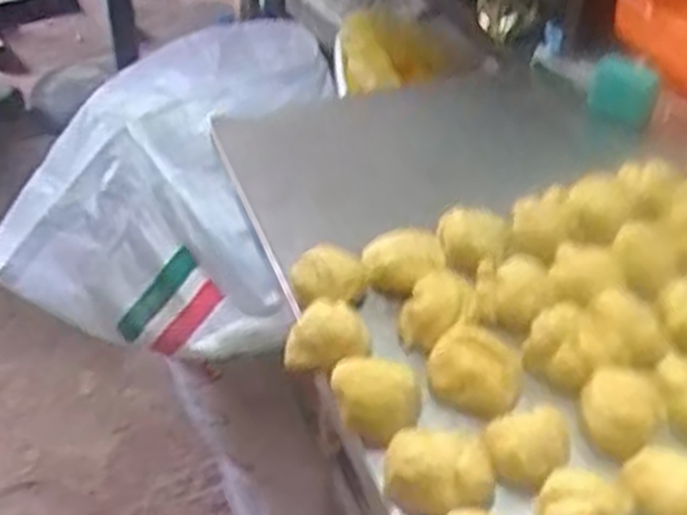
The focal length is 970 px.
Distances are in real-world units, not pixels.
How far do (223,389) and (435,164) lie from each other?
32.6 centimetres

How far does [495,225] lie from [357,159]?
0.726ft

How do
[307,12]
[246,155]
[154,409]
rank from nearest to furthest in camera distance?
1. [246,155]
2. [154,409]
3. [307,12]

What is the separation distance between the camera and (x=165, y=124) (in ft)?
2.604

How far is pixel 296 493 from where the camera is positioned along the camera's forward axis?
108.3 centimetres

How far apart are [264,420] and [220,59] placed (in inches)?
14.55

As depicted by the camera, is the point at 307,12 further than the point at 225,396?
Yes

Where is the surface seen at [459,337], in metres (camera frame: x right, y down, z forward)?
(0.061, 0.042, 0.510)

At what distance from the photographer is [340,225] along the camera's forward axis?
0.832 metres

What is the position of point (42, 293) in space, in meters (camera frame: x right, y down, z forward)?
(-0.273, 0.032, 0.883)

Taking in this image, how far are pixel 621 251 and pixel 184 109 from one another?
42.3 cm

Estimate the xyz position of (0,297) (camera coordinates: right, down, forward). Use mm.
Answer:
(-586, 68, 1667)

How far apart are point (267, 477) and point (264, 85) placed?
0.465 meters

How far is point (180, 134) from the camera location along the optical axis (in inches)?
31.45

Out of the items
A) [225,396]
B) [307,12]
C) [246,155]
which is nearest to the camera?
[246,155]

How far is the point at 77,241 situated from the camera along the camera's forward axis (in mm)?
859

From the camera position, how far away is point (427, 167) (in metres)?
0.822

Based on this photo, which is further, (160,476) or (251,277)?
(160,476)

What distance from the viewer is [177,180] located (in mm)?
833

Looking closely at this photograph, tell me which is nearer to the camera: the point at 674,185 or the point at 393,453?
the point at 393,453

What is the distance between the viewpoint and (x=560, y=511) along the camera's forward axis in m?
0.424

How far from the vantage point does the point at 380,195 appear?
0.831 metres
